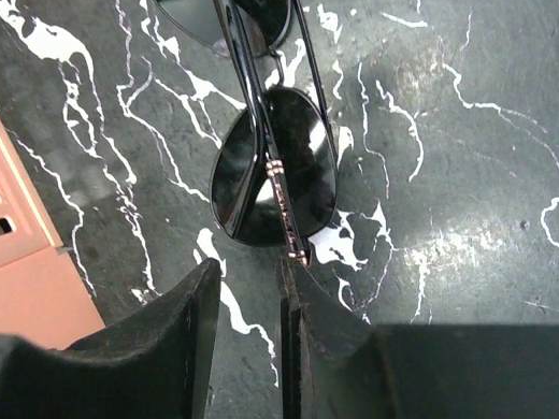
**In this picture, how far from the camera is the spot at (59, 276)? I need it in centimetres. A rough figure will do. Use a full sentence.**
Along the camera's viewing axis, the spot at (59, 276) is 19 cm out.

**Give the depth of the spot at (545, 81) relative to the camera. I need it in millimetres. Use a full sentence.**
The camera sees the spot at (545, 81) at a depth of 152 mm.

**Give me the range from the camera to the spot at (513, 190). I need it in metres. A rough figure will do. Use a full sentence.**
From the viewpoint of this photo, the spot at (513, 190) is 0.16 m away.

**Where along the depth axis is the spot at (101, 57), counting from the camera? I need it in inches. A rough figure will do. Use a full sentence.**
Looking through the camera, the spot at (101, 57) is about 7 in away.

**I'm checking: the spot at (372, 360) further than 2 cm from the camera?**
Yes

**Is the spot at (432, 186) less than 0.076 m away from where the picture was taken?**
No

